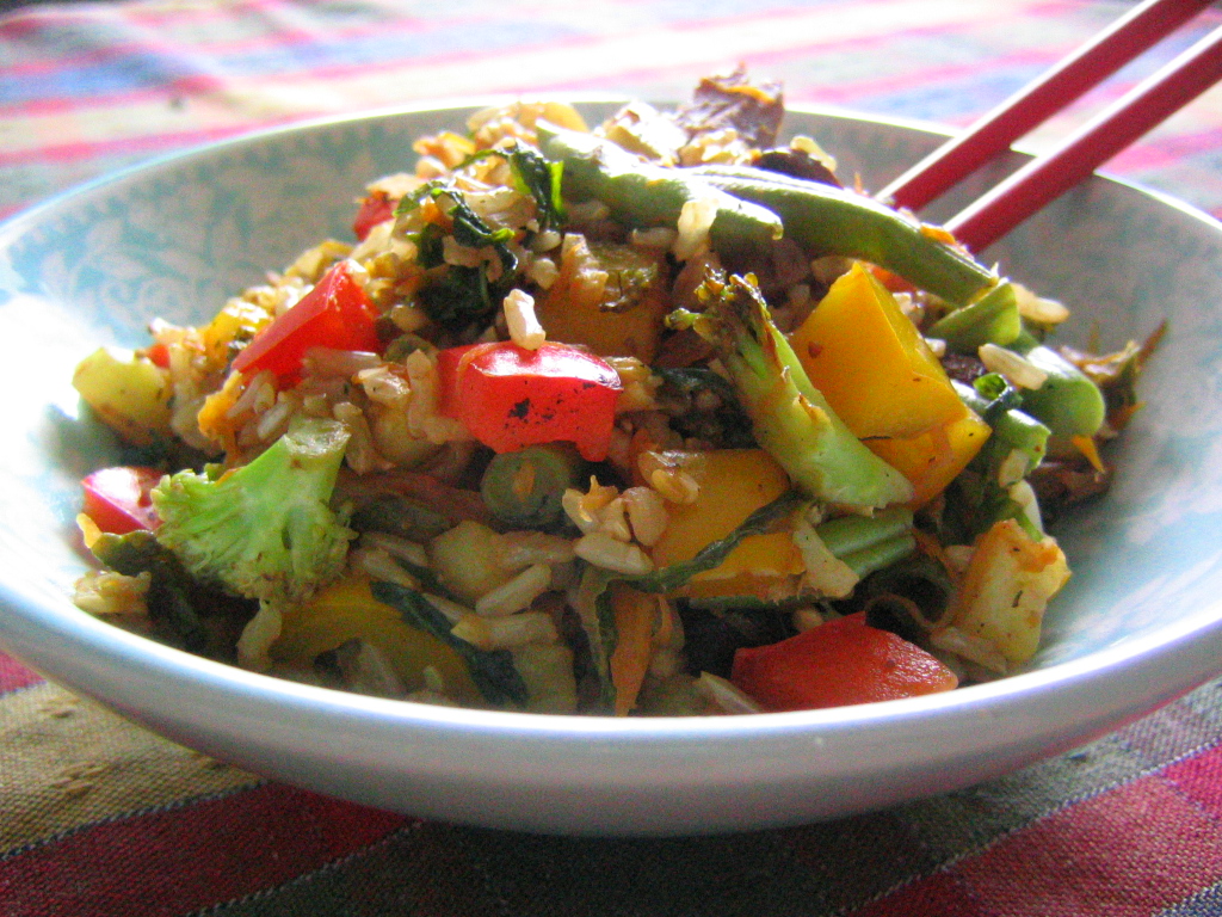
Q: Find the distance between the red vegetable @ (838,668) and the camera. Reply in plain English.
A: In camera coordinates, the red vegetable @ (838,668) has a depth of 204 mm.
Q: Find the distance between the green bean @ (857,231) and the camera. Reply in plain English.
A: In camera coordinates, the green bean @ (857,231) has a depth of 231 mm.
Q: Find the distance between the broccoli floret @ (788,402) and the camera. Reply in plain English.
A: In camera coordinates, the broccoli floret @ (788,402) has a depth of 206 mm.
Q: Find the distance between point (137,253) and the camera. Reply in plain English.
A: In camera coordinates, point (137,253) has a depth of 292 mm.
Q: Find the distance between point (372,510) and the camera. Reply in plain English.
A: In camera coordinates, point (372,510) has a depth of 219 mm.
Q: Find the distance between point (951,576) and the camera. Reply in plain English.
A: In camera coordinates, point (951,576) has a depth of 225 mm.
